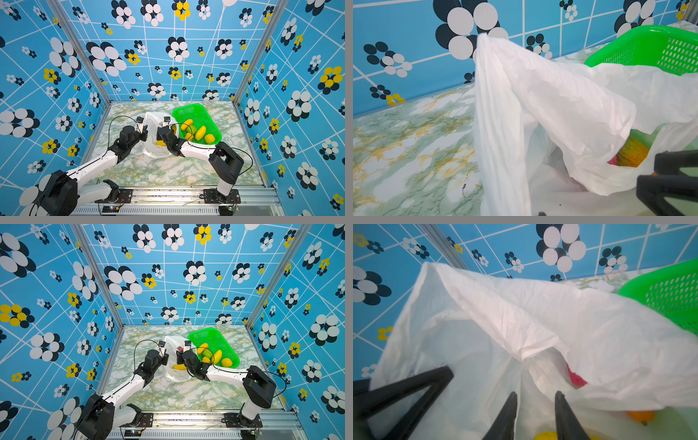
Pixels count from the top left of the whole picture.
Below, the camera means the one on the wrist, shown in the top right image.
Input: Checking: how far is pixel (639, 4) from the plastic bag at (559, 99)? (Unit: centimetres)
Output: 61.8 centimetres
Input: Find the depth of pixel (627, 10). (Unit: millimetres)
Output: 554 millimetres
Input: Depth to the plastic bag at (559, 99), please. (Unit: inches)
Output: 4.4 inches
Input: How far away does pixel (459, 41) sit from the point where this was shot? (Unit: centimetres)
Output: 45.1 centimetres
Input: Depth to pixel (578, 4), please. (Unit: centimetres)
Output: 49.4 centimetres
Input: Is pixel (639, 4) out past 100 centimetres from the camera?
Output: no
